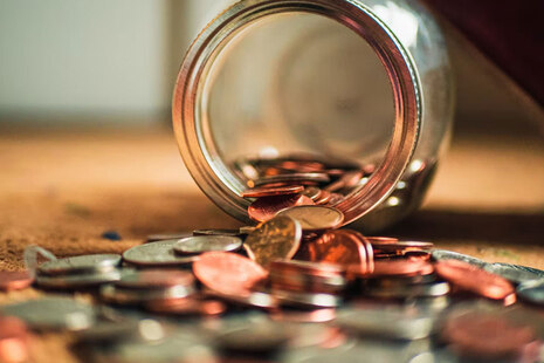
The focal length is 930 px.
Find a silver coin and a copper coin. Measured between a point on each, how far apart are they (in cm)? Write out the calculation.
Silver coin: at (385, 322), depth ≈ 19.9 cm
Copper coin: at (487, 336), depth ≈ 19.3 cm
Difference in the image plane ≈ 2.1 cm
Depth difference = 19.9 - 19.3 = 0.6 cm
Distance = sqrt(difference in the image plane^2 + depth difference^2) = sqrt(2.1^2 + 0.6^2) = 2.2 cm
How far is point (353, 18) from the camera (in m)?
0.256
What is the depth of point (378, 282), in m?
0.218
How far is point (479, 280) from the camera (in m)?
0.220
